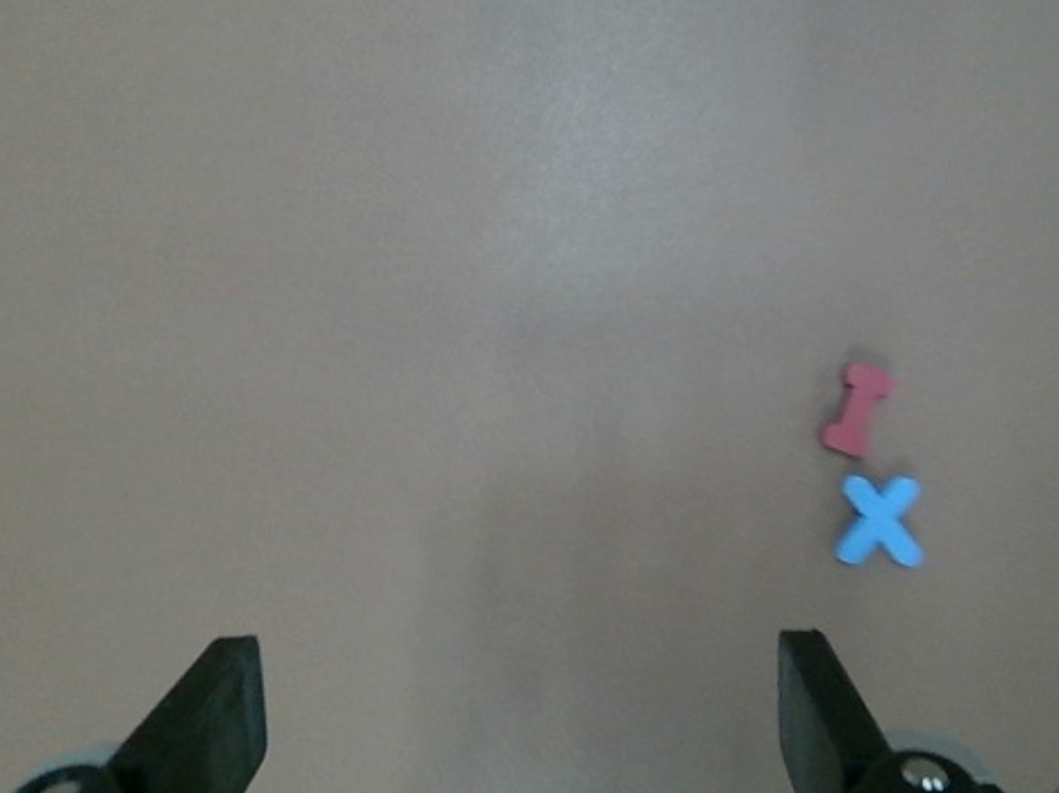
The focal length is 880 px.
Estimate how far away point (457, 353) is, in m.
0.332
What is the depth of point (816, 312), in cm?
32.3
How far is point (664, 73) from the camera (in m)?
0.325
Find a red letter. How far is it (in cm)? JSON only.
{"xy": [857, 407], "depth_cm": 31.5}
